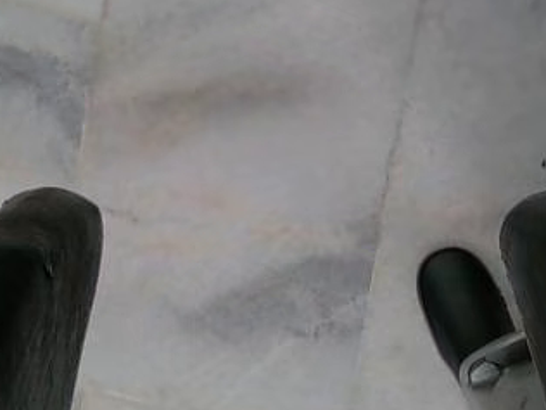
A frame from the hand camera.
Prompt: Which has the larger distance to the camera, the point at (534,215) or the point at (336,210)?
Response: point at (336,210)

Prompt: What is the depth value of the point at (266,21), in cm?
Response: 69.7

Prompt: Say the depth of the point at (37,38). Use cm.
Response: 74.3

